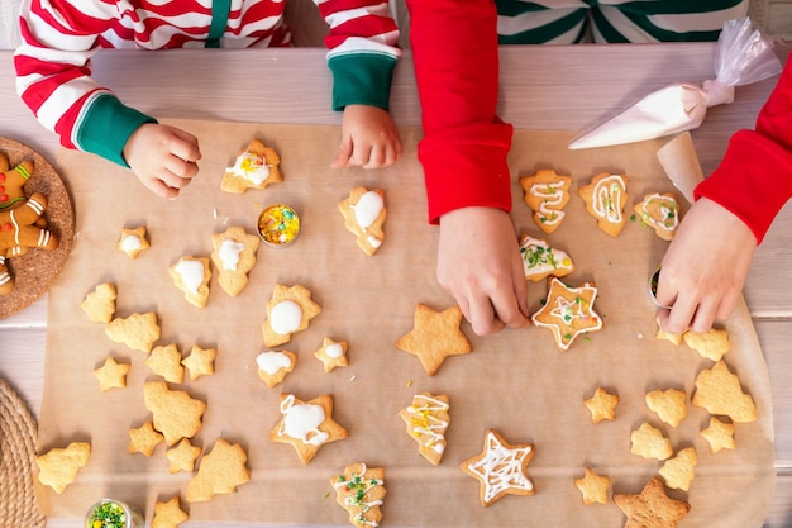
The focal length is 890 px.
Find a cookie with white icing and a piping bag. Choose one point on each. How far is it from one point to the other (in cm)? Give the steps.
Cookie with white icing: at (234, 258), depth ≈ 89.9 cm
Piping bag: at (686, 96), depth ≈ 88.0 cm
Offset across the image ≈ 47.6 cm
Depth offset = 89.9 - 88.0 = 1.9 cm
Straight-line distance = √(offset across the image² + depth offset²) = √(47.6² + 1.9²) = 47.6 cm
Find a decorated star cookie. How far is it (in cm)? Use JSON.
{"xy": [306, 424], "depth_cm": 86.6}
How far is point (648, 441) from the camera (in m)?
0.86
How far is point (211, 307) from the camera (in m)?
0.90
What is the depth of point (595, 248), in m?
0.90
